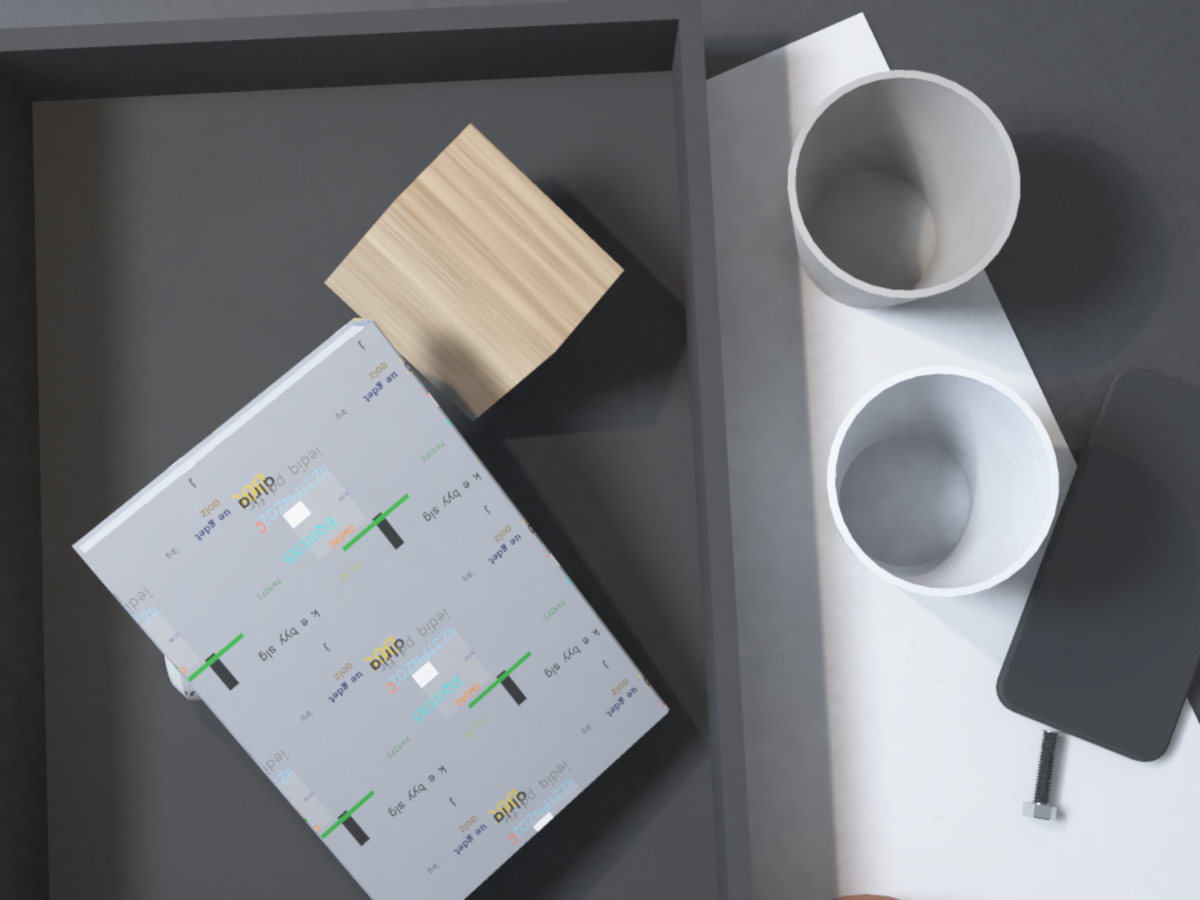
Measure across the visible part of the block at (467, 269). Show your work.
True size ≈ 8.4 cm
Edge pixels: (395, 200), (554, 351)
Size in the image = √((554 − 395)² + (351 − 200)²) = 219 px
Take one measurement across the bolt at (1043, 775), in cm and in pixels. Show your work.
True size ≈ 3.7 cm
Edge pixels: (1038, 818), (1050, 731)
Size in the image = √((1050 − 1038)² + (818 − 731)²) = 88 px
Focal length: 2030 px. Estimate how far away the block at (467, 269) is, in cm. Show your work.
Distance from the camera = focal length × true size / size in the image = 2030 × 8.4 / 219 = 77.9 cm
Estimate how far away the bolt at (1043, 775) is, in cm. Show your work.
Distance from the camera = focal length × true size / size in the image = 2030 × 3.7 / 88 = 85.4 cm
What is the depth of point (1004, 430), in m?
0.808
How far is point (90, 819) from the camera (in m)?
0.857
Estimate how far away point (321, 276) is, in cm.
88.3
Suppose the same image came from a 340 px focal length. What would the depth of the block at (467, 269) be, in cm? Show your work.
Distance from the camera = focal length × true size / size in the image = 340 × 8.4 / 219 = 13.0 cm
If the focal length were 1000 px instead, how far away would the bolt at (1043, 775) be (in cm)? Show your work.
Distance from the camera = focal length × true size / size in the image = 1000 × 3.7 / 88 = 42.0 cm
